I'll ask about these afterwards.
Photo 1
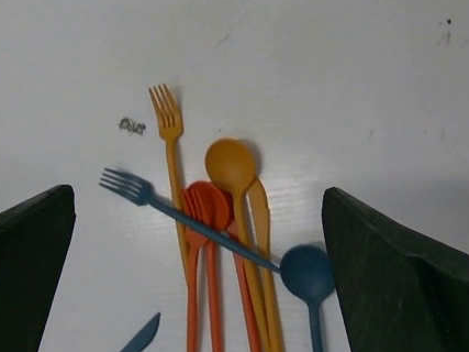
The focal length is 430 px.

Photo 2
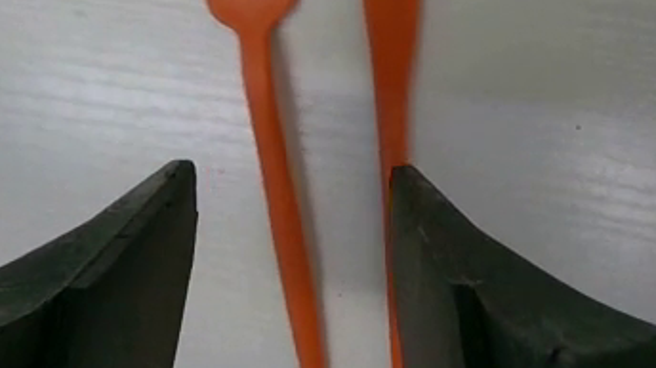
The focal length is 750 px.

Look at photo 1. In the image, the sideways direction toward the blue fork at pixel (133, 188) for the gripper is left.
